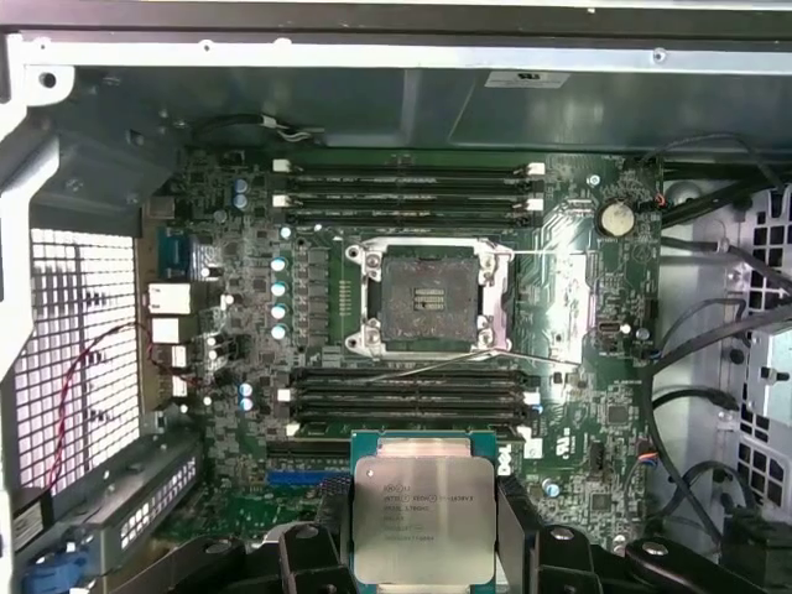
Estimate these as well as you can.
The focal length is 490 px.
Give three numbers, x, y, z, in centimeters: the position of the cpu relative to the camera, with axes x right, y down, z forward. 0.9, 6.5, 14.7
Taking the camera as the origin, where is the socket? Express it as x, y, z in centimeters along x right, y down, z forward. 2.1, -0.3, 30.2
